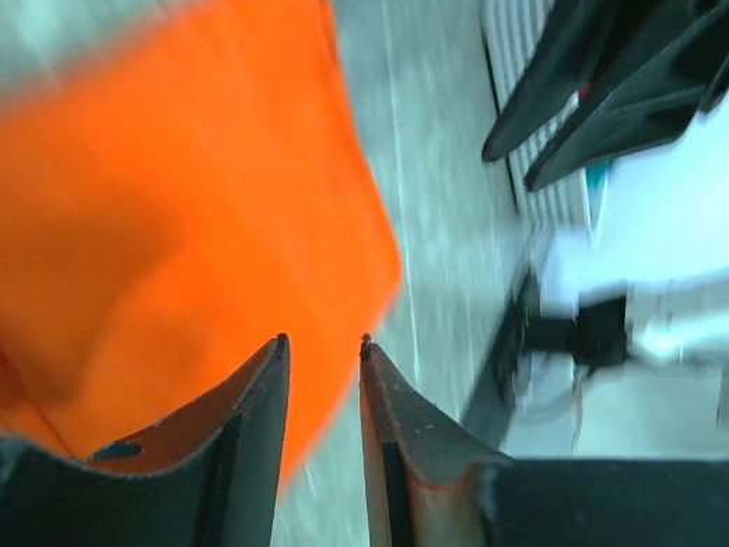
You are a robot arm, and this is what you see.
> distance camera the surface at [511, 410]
67.2 centimetres.
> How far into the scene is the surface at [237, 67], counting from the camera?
23.8 centimetres.
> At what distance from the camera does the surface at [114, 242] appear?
18.1 centimetres.
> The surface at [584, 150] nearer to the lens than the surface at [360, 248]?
Yep.
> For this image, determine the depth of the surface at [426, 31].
44.2 centimetres.
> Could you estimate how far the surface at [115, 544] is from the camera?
4.8 centimetres.
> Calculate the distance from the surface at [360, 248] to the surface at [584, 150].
14.1 centimetres.
